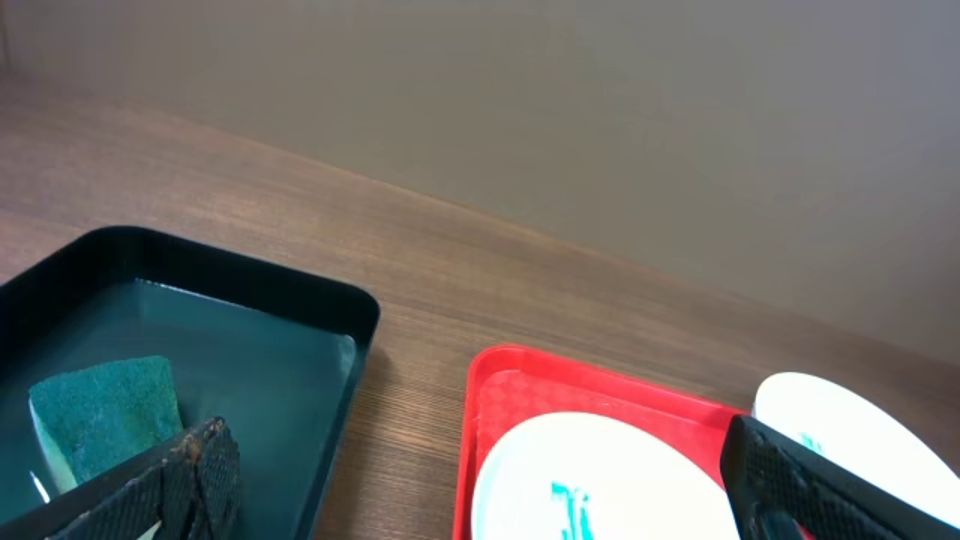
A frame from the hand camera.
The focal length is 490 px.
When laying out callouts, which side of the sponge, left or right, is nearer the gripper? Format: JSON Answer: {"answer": "right"}
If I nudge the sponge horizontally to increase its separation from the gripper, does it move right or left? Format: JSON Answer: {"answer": "left"}
